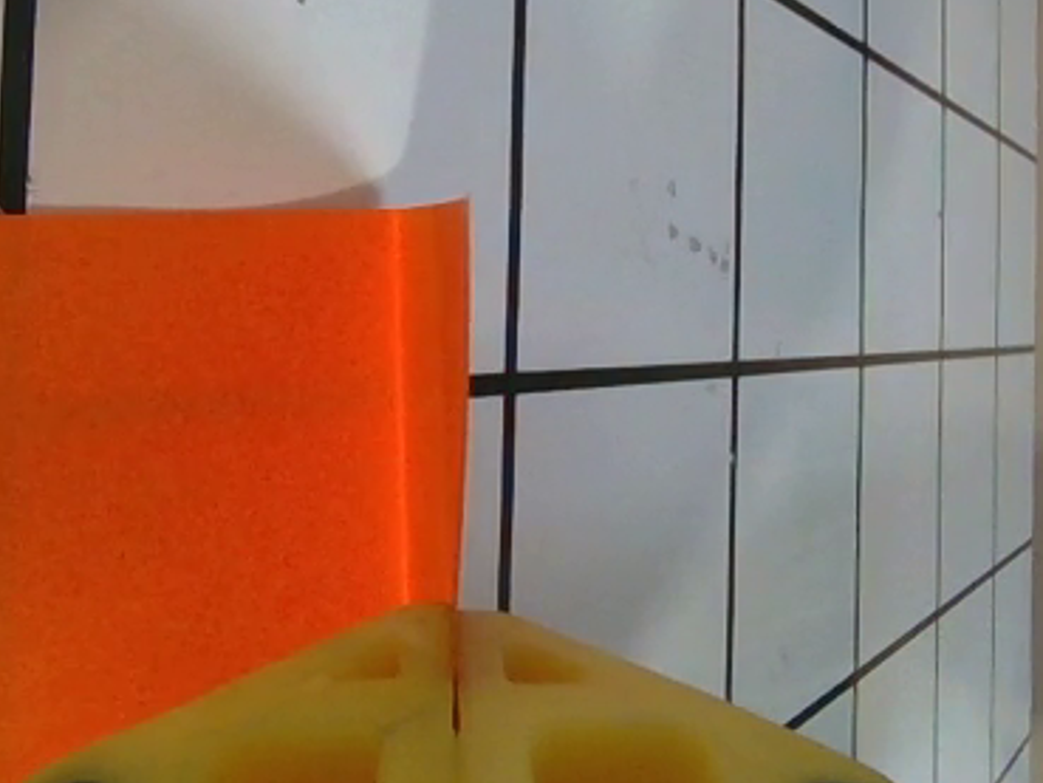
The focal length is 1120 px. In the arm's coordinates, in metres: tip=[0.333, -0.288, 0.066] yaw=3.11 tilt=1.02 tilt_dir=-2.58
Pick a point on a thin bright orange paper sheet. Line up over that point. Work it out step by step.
Thin bright orange paper sheet: at (18, 479)
Where the gripper would land: (61, 576)
Gap right in the image ≈ -0.005 m
Gap up in the image ≈ 0.012 m
Image right, in the arm's axes = (cos(yaw), sin(yaw)) = (cos(3.11), sin(3.11)) = (-1.000, 0.032)
Image up, in the arm's axes = (-sin(yaw), cos(yaw)) = (-0.032, -1.000)
Move = gap right × image right + gap up × image up = -0.005 × (-1.000, 0.032) + 0.012 × (-0.032, -1.000) = (0.005, -0.012) m
Goal = tip + move = (0.333, -0.288) + (0.005, -0.012) = (0.338, -0.300) m
Distance to move = √(0.005² + (-0.012)²) = 0.013 m
Lined up to begin with (within 0.02 m)? 0.013 < 0.02, so yes
